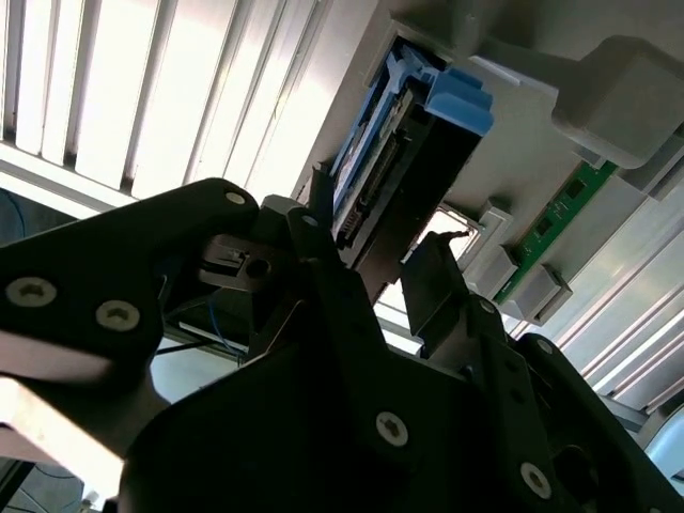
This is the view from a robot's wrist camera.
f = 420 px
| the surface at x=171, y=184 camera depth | 293 millimeters |
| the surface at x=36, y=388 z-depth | 62 millimeters |
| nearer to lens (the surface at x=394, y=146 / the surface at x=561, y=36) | the surface at x=394, y=146 |
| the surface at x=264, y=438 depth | 62 millimeters |
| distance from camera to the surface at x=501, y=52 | 202 millimeters |
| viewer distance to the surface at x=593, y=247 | 294 millimeters |
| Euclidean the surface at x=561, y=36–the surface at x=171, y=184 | 257 millimeters |
